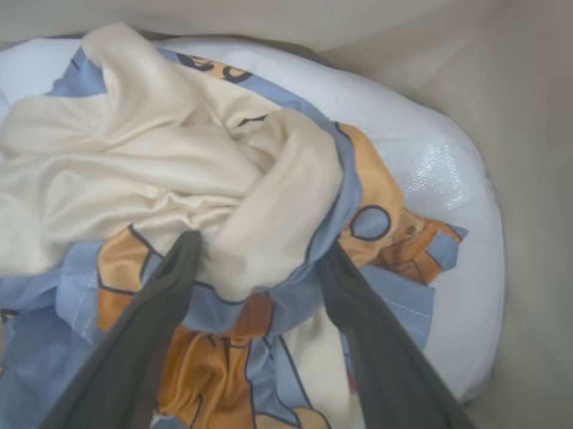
Depth to the surface at 462,67, please. No need to be exact. Answer in a sentence. Answer: In camera coordinates, the surface at 462,67 has a depth of 16 centimetres.
From this vantage point, how far off is the surface at 509,363? No need to be exact. Answer in a sentence. Answer: Judging by eye, the surface at 509,363 is 24 centimetres from the camera.
Along the viewing direction, how far away is the surface at 427,97? No need to be exact. Answer in a sentence. Answer: The camera sees the surface at 427,97 at a depth of 20 centimetres.
From this vantage point, how far off is the surface at 541,28? No need to be exact. Answer in a sentence. Answer: Along the camera's viewing axis, the surface at 541,28 is 12 centimetres out.
Along the viewing direction, how far away is the surface at 517,363? No need to be exact. Answer in a sentence. Answer: Along the camera's viewing axis, the surface at 517,363 is 23 centimetres out.
Which lies at a shorter distance from the camera: the surface at 495,53 or the surface at 421,391? Answer in a sentence. Answer: Of the two, the surface at 495,53 and the surface at 421,391, the one nearest the camera is the surface at 421,391.
The surface at 541,28 from the surface at 462,67, distance? No need to be exact. Answer in a sentence. Answer: The straight-line distance between the surface at 541,28 and the surface at 462,67 is 4 centimetres.
